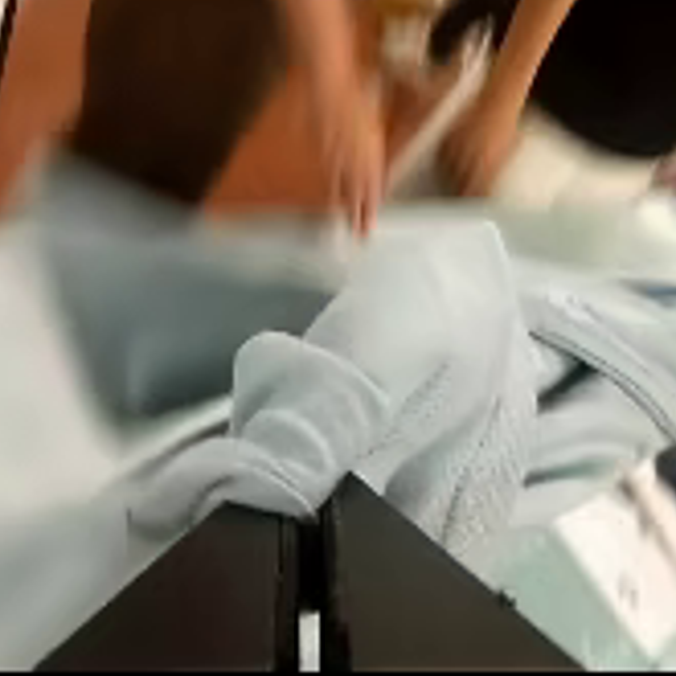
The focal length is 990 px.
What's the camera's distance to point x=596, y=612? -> That's 84.2 cm.
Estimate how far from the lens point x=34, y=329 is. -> It's about 68.3 cm away.
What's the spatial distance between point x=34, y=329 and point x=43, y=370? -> ~3.4 cm
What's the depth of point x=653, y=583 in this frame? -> About 91.2 cm.
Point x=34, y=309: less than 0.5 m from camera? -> No.
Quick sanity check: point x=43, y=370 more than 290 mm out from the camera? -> Yes.
